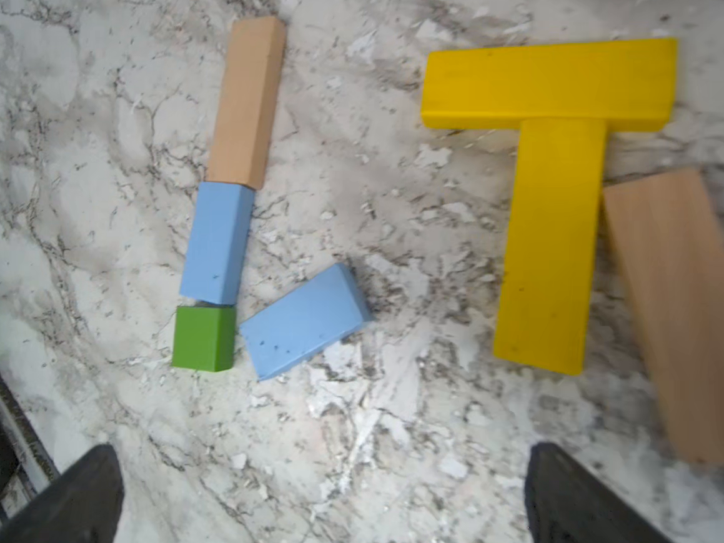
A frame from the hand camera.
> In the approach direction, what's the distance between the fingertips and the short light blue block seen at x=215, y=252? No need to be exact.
13 cm
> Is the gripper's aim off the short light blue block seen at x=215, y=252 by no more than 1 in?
No
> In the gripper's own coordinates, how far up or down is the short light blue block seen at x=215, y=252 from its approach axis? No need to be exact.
Down 2 cm
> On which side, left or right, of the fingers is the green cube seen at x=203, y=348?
Left
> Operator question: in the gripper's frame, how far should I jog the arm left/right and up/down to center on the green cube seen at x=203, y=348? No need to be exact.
Left 6 cm, down 6 cm
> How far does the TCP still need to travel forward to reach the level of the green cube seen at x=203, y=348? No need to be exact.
11 cm
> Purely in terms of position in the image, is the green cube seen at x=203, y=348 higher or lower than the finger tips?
Higher
